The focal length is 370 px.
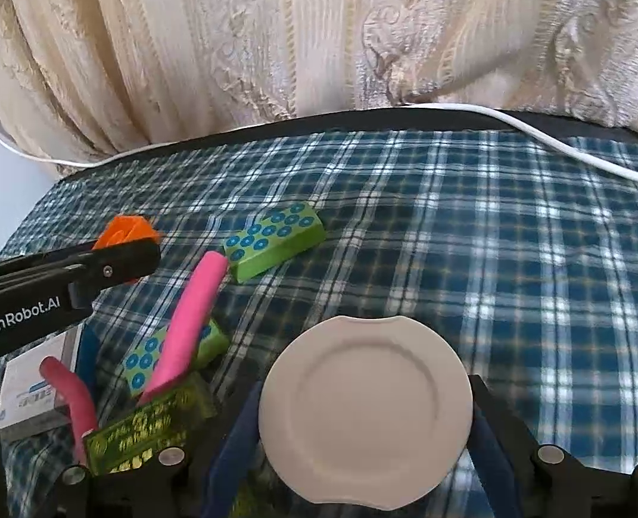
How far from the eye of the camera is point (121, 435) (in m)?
0.121

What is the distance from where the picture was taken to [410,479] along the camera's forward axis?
84 millimetres

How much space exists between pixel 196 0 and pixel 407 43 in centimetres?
20.3

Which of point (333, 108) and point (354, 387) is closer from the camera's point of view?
point (354, 387)

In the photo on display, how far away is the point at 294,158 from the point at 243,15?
156 millimetres

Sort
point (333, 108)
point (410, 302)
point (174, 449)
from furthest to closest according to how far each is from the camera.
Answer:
1. point (333, 108)
2. point (410, 302)
3. point (174, 449)

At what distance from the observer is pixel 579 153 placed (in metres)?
0.206

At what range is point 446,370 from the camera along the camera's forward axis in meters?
0.101

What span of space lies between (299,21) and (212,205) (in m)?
0.183

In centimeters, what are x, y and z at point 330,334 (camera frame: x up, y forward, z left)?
(-2.5, 11.9, -0.4)

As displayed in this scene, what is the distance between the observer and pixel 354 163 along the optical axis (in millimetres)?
280

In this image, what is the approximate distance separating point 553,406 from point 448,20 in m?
0.273

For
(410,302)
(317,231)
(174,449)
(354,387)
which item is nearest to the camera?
(174,449)

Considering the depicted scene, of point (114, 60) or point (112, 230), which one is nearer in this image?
point (112, 230)

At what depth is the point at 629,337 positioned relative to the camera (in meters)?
0.121

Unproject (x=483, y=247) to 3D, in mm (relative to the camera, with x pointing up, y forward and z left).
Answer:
(7, 185, -89)

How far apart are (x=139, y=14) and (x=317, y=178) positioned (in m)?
0.279

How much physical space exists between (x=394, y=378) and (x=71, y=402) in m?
0.157

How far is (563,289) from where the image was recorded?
0.152m

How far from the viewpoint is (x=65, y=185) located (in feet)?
1.685

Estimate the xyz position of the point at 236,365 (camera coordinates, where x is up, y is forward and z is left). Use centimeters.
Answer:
(-5.3, 17.6, 4.2)

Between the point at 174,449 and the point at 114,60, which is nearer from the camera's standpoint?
the point at 174,449

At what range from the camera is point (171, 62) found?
34.0 cm
